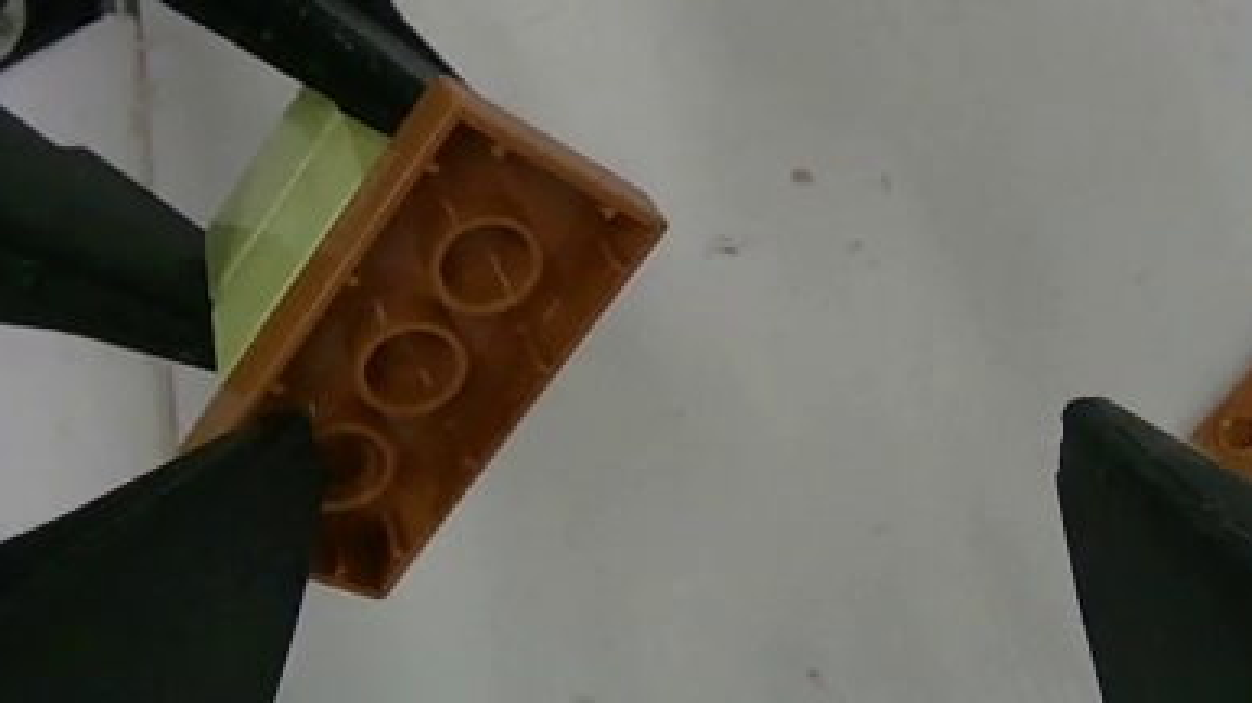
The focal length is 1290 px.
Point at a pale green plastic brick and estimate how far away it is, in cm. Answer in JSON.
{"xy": [317, 154], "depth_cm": 16.5}
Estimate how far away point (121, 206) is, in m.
0.18
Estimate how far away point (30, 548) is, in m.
0.10
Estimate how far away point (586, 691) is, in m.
0.32
